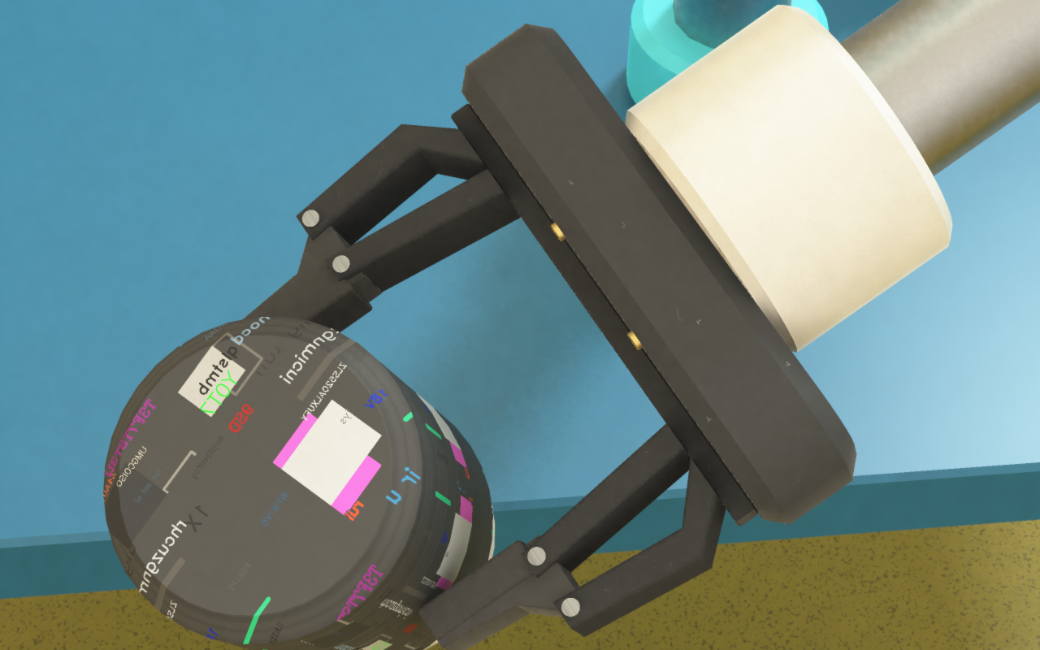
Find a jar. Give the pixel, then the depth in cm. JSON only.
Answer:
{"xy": [292, 492], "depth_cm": 51.3}

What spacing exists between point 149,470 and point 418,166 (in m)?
0.114

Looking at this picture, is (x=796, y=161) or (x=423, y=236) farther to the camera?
(x=423, y=236)

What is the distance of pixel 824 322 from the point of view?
550 millimetres

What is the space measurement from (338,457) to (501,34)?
1.185ft

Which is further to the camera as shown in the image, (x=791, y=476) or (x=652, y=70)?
(x=652, y=70)

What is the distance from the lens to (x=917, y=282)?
759 millimetres

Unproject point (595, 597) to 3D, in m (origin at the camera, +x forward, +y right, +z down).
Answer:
(0.538, 0.018, 0.066)

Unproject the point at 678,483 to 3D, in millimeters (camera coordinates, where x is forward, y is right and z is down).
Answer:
(696, 49, 49)

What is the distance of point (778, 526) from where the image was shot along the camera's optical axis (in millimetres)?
711

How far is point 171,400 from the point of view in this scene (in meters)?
0.523

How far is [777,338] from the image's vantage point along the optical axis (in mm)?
533

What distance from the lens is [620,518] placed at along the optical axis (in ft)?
1.817

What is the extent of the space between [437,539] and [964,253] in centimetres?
30.0

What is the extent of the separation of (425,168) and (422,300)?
16.5cm

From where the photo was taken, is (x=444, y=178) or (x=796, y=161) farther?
(x=444, y=178)

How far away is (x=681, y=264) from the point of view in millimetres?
538

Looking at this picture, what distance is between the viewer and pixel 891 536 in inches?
63.73
